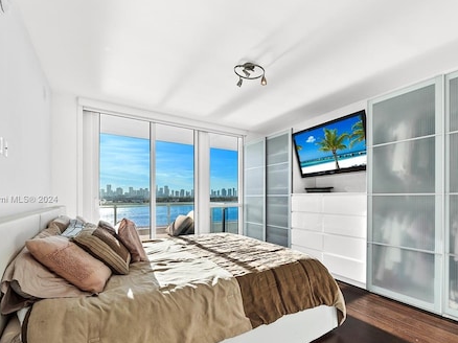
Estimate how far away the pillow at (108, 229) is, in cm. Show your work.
Edge pixels: (97, 224), (118, 237)
Actual size ≈ 22.0 cm
Size in pixels = √((118 - 97)² + (237 - 224)²) = 25 px
Focal length ≈ 250 px
Distance from the camera = focal length · actual size / size in pixels = 250 · 22.0 / 25 = 220.0 cm
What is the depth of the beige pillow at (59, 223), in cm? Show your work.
Edge pixels: (67, 216), (53, 233)
Actual size ≈ 18.8 cm
Size in pixels = √((67 - 53)² + (233 - 216)²) = 22 px
Distance from the camera = focal length · actual size / size in pixels = 250 · 18.8 / 22 = 213.6 cm
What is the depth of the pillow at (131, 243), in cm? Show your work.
Edge pixels: (123, 218), (140, 262)
Actual size ≈ 40.9 cm
Size in pixels = √((140 - 123)² + (262 - 218)²) = 47 px
Distance from the camera = focal length · actual size / size in pixels = 250 · 40.9 / 47 = 217.6 cm
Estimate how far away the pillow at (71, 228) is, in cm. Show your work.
Edge pixels: (80, 218), (68, 238)
Actual size ≈ 19.2 cm
Size in pixels = √((80 - 68)² + (238 - 218)²) = 23 px
Distance from the camera = focal length · actual size / size in pixels = 250 · 19.2 / 23 = 208.7 cm
